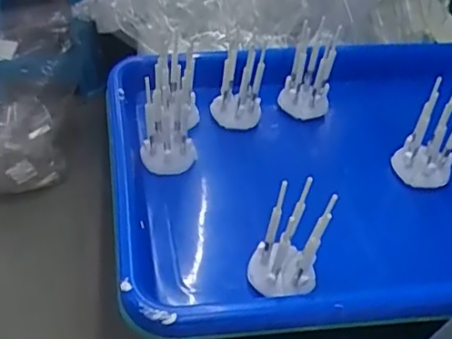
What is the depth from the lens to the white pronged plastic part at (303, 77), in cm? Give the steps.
Edge pixels: (325, 17), (289, 115)
True size across the line of sight ≈ 8.1 cm
Apparent size = sqrt((325 - 289)^2 + (115 - 17)^2) = 104 px
Focal length ≈ 580 px
Depth = focal length * true size / apparent size = 580 * 8.1 / 104 = 45.2 cm
